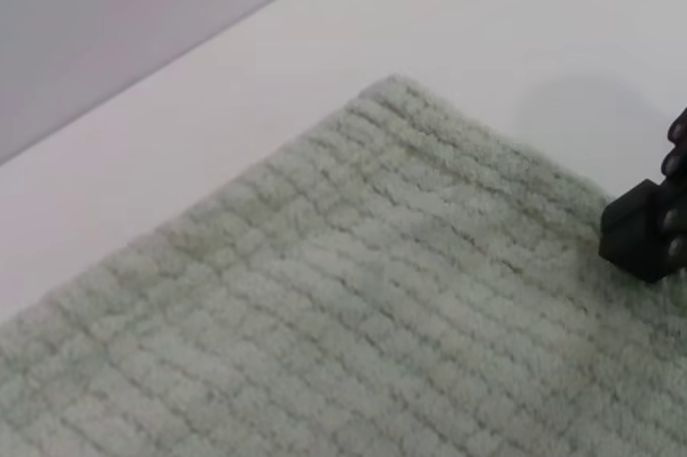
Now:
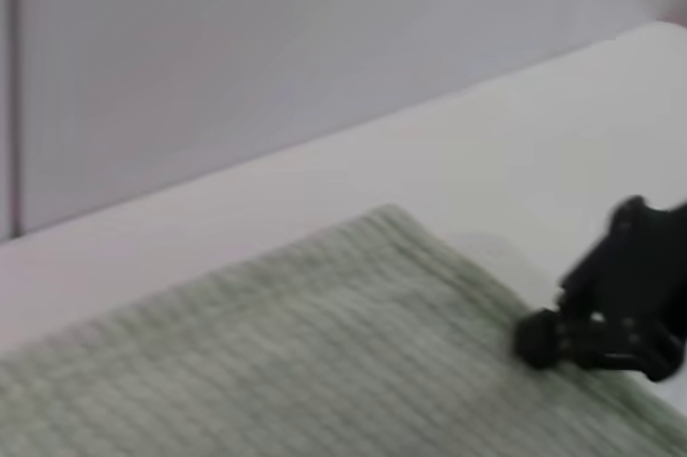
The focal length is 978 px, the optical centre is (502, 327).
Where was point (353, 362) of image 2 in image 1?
[338, 368]
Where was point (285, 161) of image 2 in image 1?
[244, 35]
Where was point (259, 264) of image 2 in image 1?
[185, 226]
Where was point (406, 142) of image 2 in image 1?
out of view
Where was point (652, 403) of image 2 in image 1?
out of view
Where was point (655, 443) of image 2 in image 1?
out of view
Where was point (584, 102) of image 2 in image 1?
out of view
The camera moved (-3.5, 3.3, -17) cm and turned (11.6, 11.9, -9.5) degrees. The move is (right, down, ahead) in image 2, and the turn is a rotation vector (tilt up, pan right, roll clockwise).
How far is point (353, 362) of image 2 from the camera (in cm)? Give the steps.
Match in image 1: (338, 368)
Lens distortion: small
Without the rotation = (338, 368) rotated by (-11.6, -11.9, 9.5) degrees = (88, 531)
Disparity in x = 88 - 353 = -265 px
Pixels from centre = 88 - 502 = -414 px
Depth = (focal length * move right - pixels from centre * move ahead) / disparity = (978 * (-3.5) - (-414) * (-17)) / (-265) = (-3423 - 7038) / (-265) = -10461 / (-265) = 39.5 cm
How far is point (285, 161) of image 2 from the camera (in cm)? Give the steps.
Match in image 1: (244, 35)
Lens distortion: small
Without the rotation = (244, 35) rotated by (-11.6, -11.9, 9.5) degrees = (67, 171)
Disparity in x = 67 - 285 = -218 px
Pixels from centre = 67 - 502 = -435 px
Depth = (focal length * move right - pixels from centre * move ahead) / disparity = (978 * (-3.5) - (-435) * (-17)) / (-218) = (-3423 - 7395) / (-218) = -10818 / (-218) = 49.6 cm
